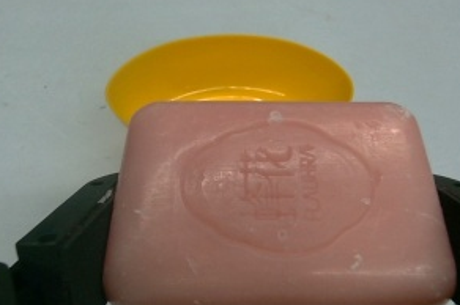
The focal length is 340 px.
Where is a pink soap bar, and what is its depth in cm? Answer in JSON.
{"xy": [278, 220], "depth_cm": 7.2}
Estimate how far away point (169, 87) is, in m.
0.199
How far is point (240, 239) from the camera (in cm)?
7.1
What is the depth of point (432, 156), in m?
0.238
